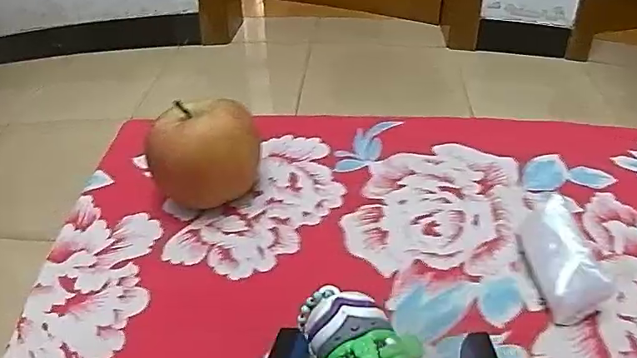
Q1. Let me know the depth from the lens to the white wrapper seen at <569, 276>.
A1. The white wrapper seen at <569, 276> sits 24.8 cm from the camera.

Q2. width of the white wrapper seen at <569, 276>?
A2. The real-world width of the white wrapper seen at <569, 276> is close to 3.5 cm.

